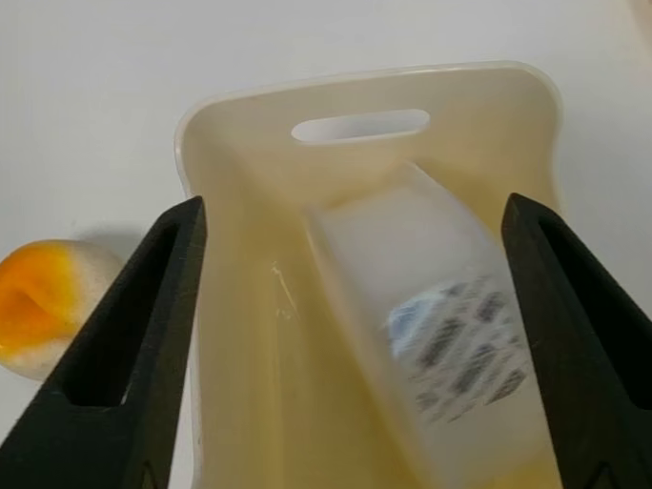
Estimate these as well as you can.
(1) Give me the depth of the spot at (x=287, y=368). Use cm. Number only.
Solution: 26.0
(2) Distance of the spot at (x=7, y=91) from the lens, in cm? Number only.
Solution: 31.3
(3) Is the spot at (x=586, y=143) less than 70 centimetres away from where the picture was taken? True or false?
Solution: true
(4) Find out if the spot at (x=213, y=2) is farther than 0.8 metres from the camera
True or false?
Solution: false
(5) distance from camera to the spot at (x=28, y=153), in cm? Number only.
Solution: 30.1
